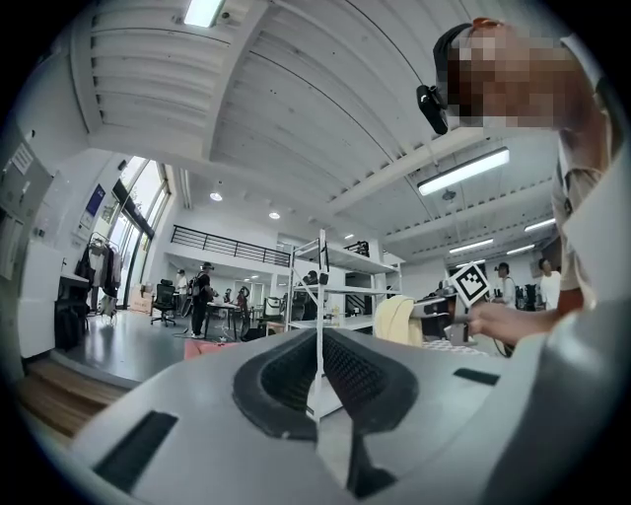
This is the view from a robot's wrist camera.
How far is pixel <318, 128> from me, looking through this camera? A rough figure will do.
1.29 m
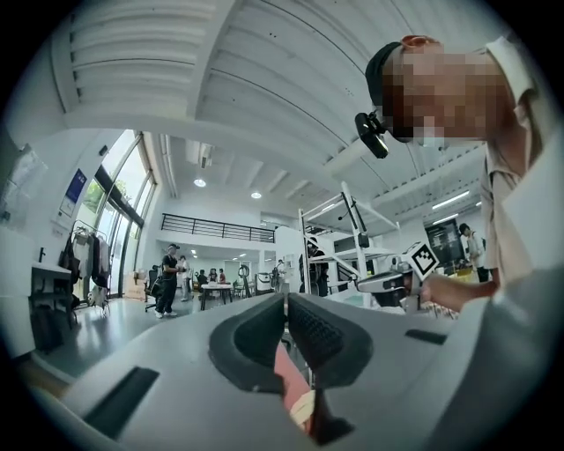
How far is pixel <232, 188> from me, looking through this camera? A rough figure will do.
7.44 m
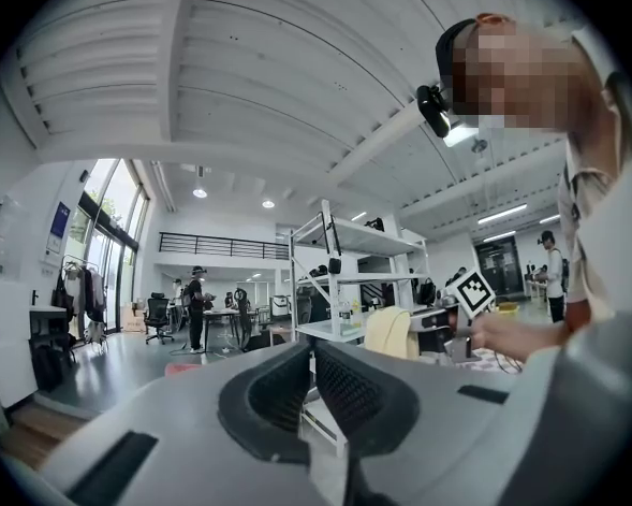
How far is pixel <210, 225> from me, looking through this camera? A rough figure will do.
6.41 m
